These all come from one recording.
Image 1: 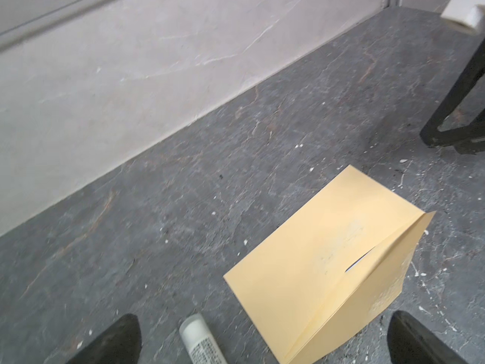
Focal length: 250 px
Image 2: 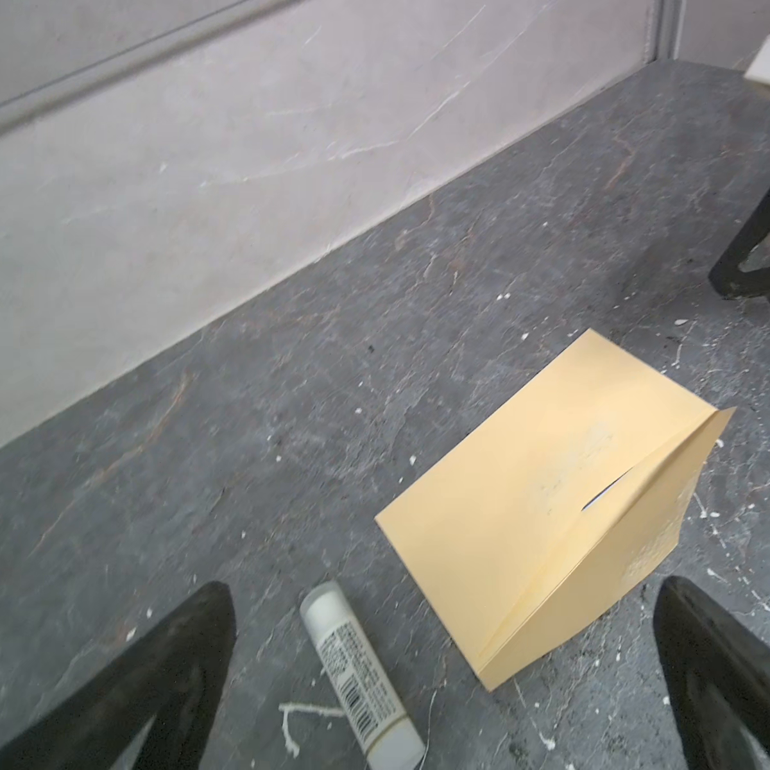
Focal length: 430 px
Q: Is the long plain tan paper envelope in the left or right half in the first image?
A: Right.
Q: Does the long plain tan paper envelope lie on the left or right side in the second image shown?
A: Right.
